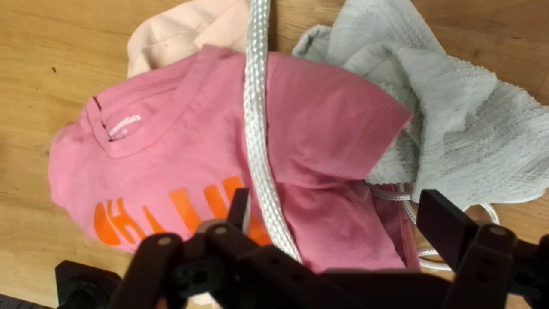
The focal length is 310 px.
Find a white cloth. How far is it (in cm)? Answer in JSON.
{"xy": [463, 112], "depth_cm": 17.5}
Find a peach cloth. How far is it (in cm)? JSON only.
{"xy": [188, 34], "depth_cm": 23.6}
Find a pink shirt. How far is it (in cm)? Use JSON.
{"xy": [214, 150], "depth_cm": 21.0}
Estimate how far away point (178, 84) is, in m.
0.21
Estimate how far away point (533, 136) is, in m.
0.20
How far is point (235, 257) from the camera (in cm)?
9.7
